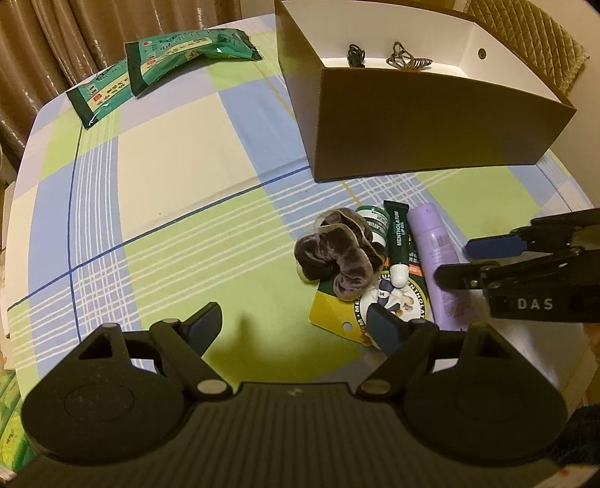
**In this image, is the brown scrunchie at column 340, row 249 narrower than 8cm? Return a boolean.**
true

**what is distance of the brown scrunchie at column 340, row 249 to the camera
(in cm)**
15.8cm

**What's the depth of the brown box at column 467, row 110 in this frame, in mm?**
176mm

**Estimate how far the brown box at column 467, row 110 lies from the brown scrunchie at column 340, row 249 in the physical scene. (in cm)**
15.7cm

